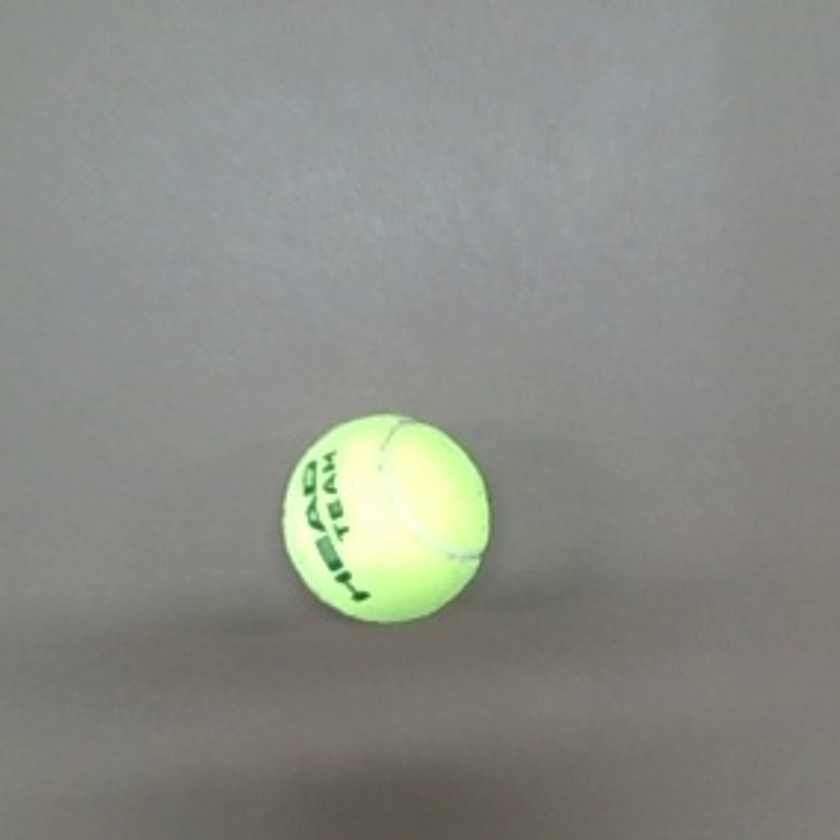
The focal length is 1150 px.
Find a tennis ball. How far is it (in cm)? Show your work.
Position in the image: (385, 504)
Edges: (313, 446), (457, 590)
Size in the image = √((457 − 313)² + (590 − 446)²) = 204 px
Physical size ≈ 6.3 cm
Distance from the camera = focal length × physical size / size in the image = 1150 × 6.3 / 204 = 35.5 cm
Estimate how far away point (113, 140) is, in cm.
37.8
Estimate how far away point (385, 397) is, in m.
0.394
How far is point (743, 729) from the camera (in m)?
0.415
